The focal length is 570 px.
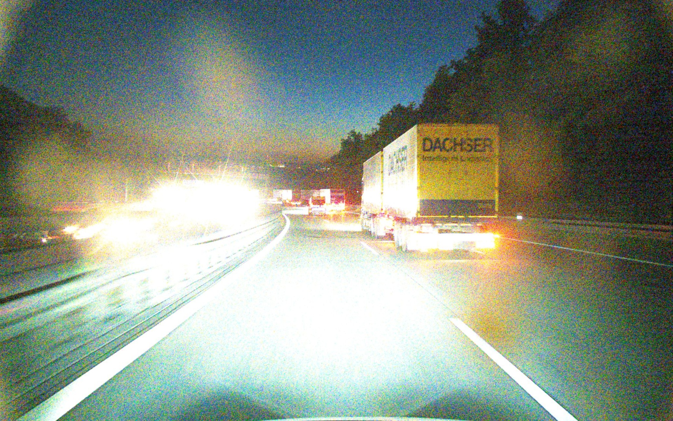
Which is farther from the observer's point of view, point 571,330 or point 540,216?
point 540,216

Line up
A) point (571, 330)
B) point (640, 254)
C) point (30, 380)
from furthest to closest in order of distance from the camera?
1. point (640, 254)
2. point (571, 330)
3. point (30, 380)

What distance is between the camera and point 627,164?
32.8 m

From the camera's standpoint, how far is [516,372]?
536cm

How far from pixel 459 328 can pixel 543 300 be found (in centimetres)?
280

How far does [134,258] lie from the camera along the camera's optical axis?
28.2ft

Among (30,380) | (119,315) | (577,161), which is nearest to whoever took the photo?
(30,380)

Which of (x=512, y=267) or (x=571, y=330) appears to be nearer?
(x=571, y=330)

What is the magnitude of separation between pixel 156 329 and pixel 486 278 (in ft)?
25.4

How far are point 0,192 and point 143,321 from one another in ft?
160

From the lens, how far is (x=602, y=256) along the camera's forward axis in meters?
17.9

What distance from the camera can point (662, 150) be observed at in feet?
99.3

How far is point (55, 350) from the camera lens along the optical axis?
19.7ft

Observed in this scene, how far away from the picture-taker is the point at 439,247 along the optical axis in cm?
1631

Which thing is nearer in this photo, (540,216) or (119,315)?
(119,315)

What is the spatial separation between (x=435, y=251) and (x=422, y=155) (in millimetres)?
4891

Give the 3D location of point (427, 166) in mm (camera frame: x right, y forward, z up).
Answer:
(2434, 16176, 1117)

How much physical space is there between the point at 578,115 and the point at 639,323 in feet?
122

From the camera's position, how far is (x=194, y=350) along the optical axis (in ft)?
20.2

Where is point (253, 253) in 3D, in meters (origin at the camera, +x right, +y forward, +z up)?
(-2.99, 19.24, -1.52)

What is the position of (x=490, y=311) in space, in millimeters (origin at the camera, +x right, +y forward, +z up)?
(2245, 8568, -1496)

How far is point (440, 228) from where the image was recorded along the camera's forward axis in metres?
16.7

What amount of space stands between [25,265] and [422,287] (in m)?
7.54
